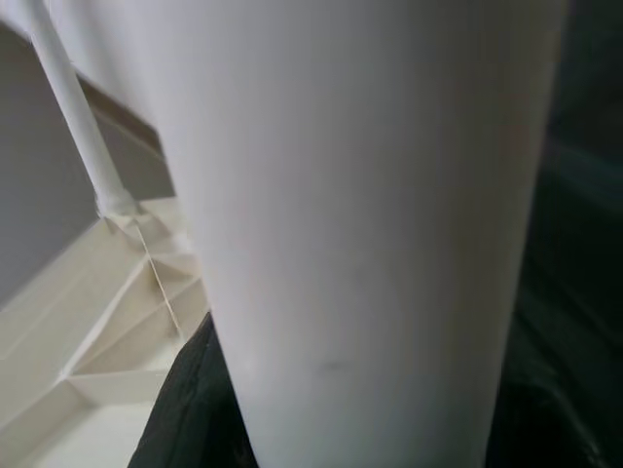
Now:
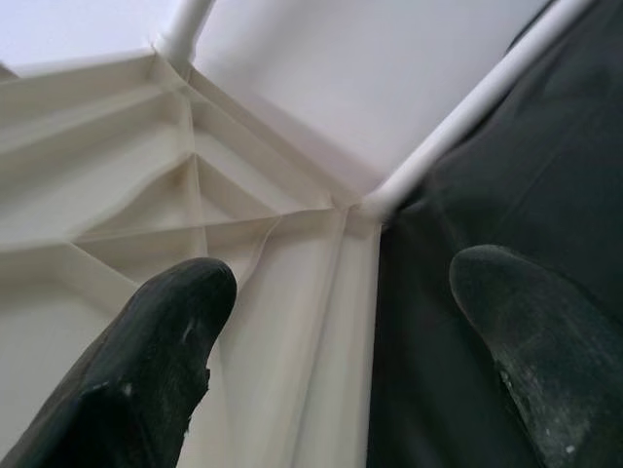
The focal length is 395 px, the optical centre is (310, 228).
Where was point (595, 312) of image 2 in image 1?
on the gripper
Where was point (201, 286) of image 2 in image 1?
on the gripper
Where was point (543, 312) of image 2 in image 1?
on the gripper
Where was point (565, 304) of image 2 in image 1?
on the gripper
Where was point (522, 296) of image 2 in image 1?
on the gripper
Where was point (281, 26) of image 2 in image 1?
out of view
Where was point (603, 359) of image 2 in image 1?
on the gripper
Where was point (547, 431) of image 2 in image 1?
on the gripper
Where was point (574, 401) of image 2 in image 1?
on the gripper
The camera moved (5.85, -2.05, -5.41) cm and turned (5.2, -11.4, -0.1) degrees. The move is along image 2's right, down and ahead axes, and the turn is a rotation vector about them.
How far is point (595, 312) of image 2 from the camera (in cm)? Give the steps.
Match in image 1: it moves with the camera, so can't triangulate
Depth ≈ 6.5 cm
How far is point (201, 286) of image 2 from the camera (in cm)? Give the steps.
Match in image 1: it moves with the camera, so can't triangulate
Depth ≈ 8.2 cm
